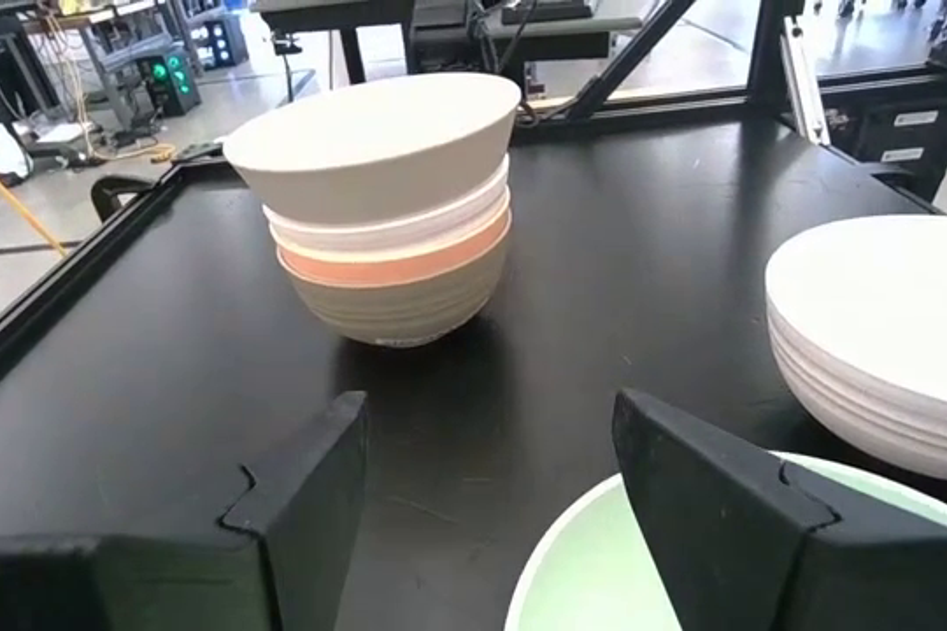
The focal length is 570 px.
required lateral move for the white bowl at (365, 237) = Left
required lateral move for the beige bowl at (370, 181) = Left
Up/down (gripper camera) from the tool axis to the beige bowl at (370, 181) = Up
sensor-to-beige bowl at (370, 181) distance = 10.6 inches
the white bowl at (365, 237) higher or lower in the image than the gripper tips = Higher
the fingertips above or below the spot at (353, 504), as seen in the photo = Above
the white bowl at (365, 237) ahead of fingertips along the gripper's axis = 7.6 inches
